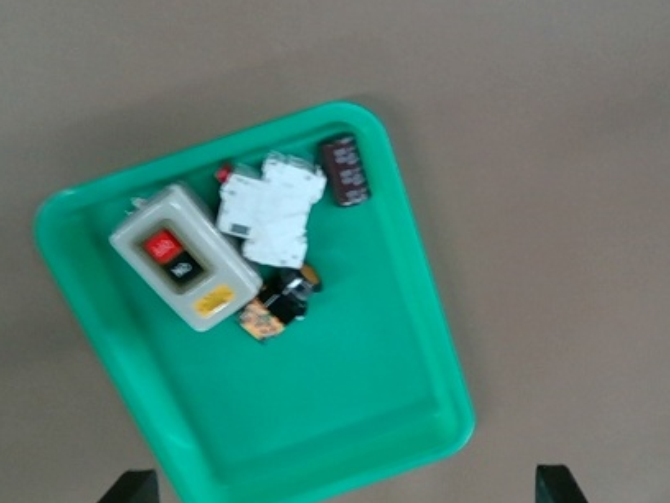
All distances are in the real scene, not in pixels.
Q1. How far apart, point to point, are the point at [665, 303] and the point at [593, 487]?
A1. 213 mm

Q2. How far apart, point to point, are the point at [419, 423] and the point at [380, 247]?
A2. 175 mm

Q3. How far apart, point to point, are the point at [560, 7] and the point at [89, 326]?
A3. 425 mm

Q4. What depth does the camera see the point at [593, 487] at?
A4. 634 mm

